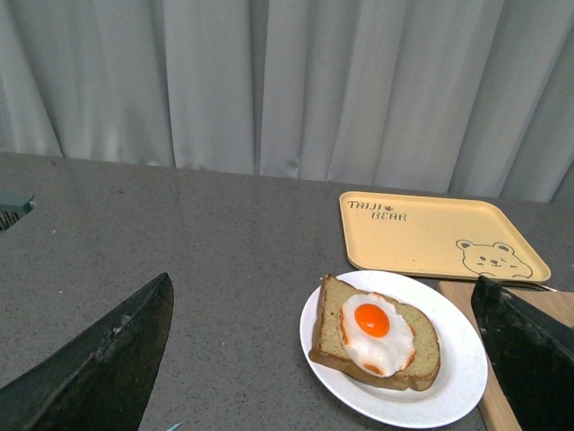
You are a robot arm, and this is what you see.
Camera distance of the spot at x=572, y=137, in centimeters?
66.9 centimeters
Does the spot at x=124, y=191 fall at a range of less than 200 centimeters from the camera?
yes
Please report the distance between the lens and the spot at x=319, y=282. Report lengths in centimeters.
50.2 centimeters
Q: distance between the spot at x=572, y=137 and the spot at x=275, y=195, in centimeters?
57.1 centimeters
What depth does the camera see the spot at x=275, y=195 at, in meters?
0.702 meters
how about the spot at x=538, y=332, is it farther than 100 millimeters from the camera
no
